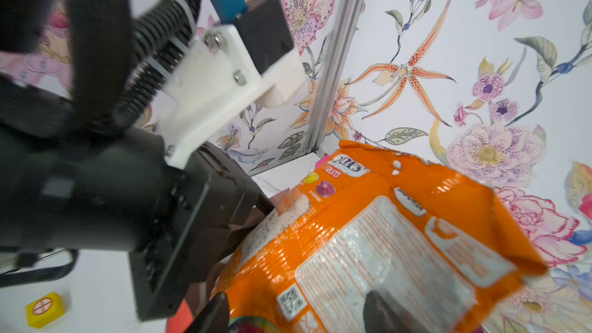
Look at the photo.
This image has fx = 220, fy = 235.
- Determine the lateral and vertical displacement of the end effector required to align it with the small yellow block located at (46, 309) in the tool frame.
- left: 34.5 cm, then down: 19.8 cm
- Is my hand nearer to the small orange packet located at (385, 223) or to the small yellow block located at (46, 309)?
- the small orange packet
